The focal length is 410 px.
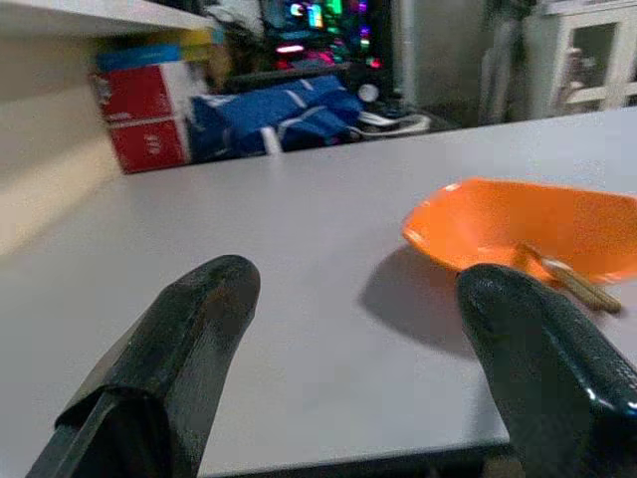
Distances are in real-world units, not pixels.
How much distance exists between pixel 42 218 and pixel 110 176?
0.775ft

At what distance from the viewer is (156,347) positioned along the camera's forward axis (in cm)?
6.3

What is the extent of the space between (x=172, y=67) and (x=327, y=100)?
13.18 inches

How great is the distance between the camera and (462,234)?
1.291 feet

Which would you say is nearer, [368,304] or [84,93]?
[368,304]

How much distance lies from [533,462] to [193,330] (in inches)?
2.55

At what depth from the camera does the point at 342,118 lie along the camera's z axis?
35.11 inches

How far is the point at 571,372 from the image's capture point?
62 millimetres

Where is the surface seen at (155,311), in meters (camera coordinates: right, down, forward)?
(-0.029, 0.013, 0.071)

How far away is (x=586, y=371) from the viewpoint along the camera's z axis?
6.0 cm

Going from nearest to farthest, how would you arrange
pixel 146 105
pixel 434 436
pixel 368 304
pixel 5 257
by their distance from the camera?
1. pixel 434 436
2. pixel 368 304
3. pixel 5 257
4. pixel 146 105

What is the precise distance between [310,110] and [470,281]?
812 millimetres

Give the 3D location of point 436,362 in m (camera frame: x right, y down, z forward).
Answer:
(0.076, 0.083, 0.269)

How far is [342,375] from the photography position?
0.879ft

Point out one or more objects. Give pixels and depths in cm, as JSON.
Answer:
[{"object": "thin stick-like utensil", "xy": [566, 282], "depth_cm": 27.8}]

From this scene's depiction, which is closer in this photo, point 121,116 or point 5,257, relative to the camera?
point 5,257

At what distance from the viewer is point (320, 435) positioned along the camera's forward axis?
0.229 m

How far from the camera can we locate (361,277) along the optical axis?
1.220 ft
